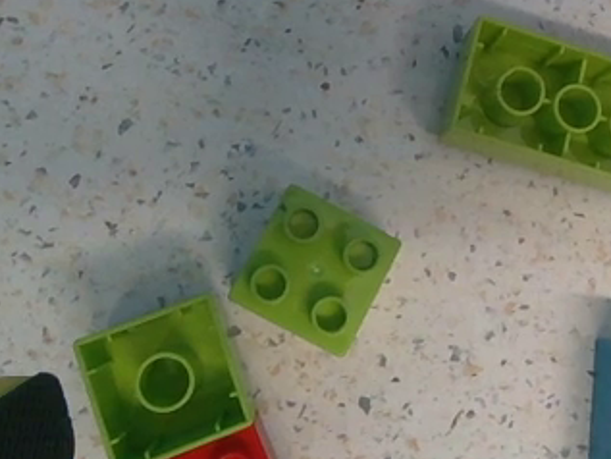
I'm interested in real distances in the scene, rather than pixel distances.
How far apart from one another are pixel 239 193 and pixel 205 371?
0.047 metres

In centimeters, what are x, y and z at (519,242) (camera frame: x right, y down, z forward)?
(6.0, 0.4, 20.6)

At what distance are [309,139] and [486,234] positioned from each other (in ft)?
0.182

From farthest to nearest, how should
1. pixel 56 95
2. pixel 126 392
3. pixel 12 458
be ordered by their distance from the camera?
pixel 56 95, pixel 126 392, pixel 12 458

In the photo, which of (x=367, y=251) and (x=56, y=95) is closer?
(x=367, y=251)

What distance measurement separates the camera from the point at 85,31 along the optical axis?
207mm

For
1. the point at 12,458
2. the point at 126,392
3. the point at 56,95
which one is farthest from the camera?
the point at 56,95

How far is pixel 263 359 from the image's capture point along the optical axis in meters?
0.203

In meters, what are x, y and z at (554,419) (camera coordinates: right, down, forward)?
(0.068, 0.052, 0.203)

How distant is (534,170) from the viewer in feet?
0.672

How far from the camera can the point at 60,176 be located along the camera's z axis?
0.205 metres

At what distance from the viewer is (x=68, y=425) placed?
10.3 cm

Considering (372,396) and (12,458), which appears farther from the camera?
(372,396)

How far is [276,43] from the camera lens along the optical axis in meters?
0.208

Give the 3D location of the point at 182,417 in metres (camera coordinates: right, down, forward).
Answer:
(-0.028, 0.043, 0.185)

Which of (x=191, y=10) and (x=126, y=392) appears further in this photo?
(x=191, y=10)

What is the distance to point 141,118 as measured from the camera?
20.6 centimetres

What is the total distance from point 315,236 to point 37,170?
0.077 meters

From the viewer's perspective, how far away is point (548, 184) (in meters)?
0.207

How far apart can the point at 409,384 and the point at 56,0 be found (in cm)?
14.0

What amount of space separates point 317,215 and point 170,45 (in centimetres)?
6.6

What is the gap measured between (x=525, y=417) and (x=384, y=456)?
0.039 metres

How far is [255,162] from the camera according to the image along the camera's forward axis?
0.206 metres
